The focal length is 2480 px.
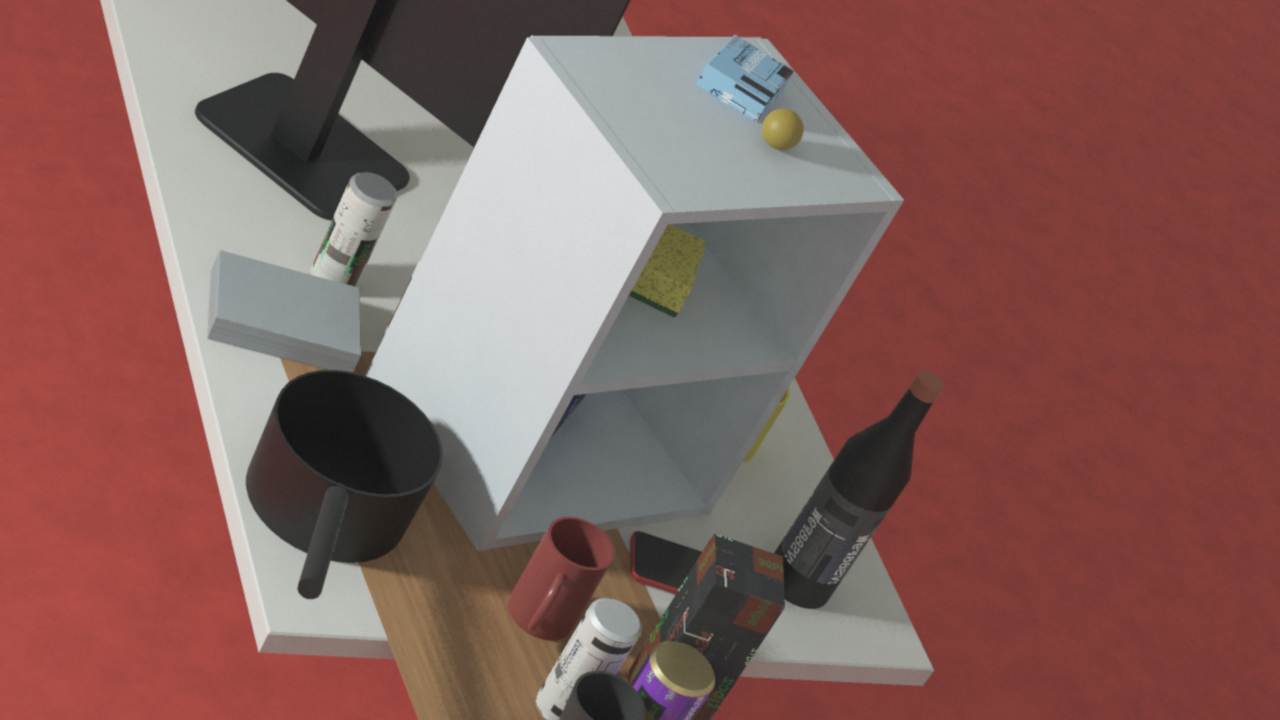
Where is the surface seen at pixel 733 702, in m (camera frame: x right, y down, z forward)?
(0.129, 0.474, 3.427)

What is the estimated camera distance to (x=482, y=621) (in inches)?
93.83

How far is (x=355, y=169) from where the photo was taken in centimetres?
283.6

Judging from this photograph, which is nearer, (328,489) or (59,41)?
(328,489)

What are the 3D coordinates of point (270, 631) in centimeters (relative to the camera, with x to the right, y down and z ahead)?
(-33.7, 24.8, 225.8)

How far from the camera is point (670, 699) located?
225.1cm

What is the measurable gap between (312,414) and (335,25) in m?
0.501

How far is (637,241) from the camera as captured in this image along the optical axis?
7.318 feet

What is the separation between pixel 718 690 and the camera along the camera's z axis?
2336 millimetres

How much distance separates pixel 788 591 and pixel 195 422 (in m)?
1.115

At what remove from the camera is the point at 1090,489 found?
13.780 ft

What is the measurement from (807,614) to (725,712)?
2.746 ft

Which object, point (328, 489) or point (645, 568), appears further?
point (645, 568)

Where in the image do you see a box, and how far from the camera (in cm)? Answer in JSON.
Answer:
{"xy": [722, 612], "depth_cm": 227.3}

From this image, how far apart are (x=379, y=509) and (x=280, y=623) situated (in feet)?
0.467

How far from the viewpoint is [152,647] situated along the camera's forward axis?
305.6cm

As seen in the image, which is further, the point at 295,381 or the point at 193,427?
the point at 193,427

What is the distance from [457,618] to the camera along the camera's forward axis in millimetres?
2372

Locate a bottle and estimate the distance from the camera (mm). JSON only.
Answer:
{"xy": [853, 498], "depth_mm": 2512}
